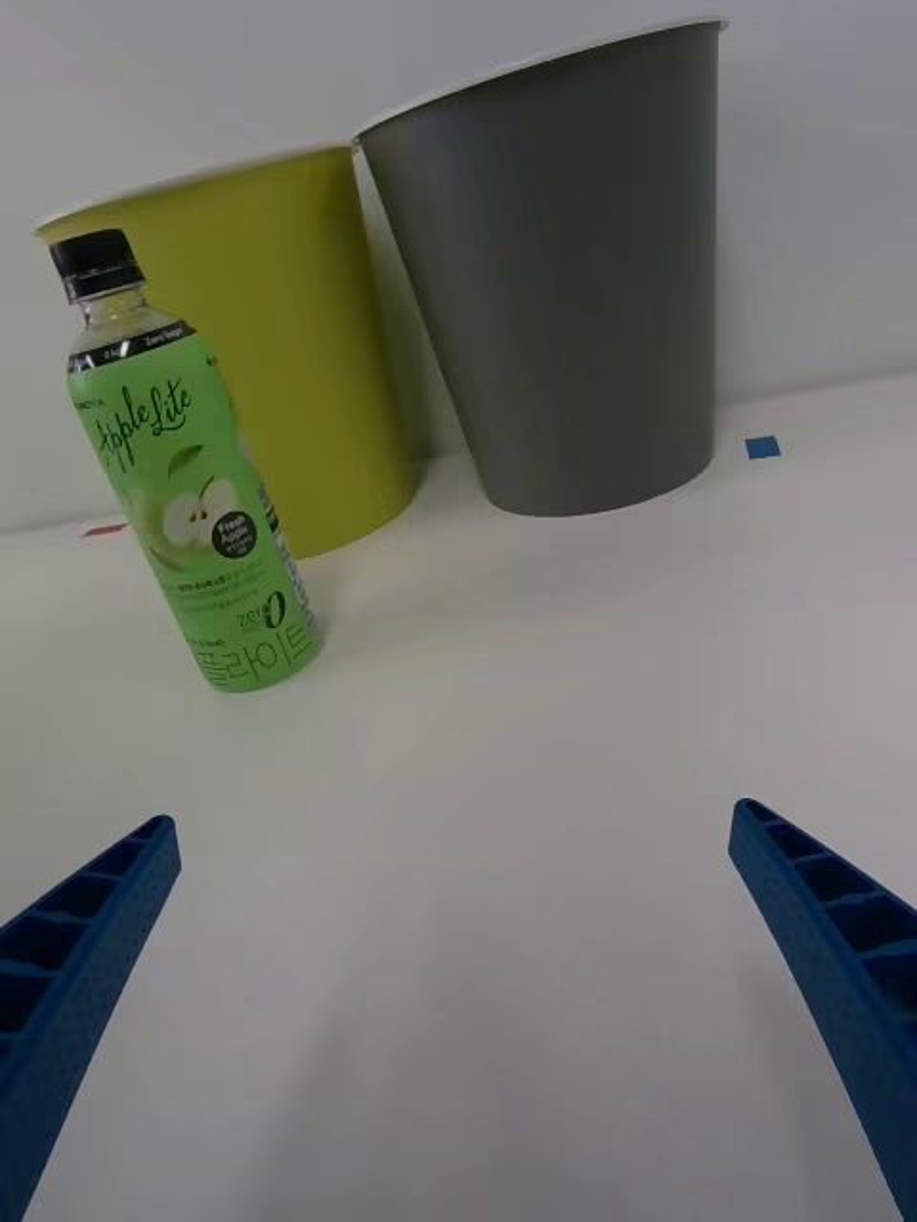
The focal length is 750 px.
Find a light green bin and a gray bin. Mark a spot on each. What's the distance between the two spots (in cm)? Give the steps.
Light green bin: at (287, 325), depth ≈ 43.9 cm
Gray bin: at (575, 287), depth ≈ 38.9 cm
Gap in the image plane ≈ 16.2 cm
Depth gap = 43.9 - 38.9 = 5.0 cm
Distance = √(gap in the image plane² + depth gap²) = √(16.2² + 5.0²) = 17.0 cm
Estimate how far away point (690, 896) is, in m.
0.211
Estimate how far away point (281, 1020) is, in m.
0.208
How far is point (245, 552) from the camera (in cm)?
33.7
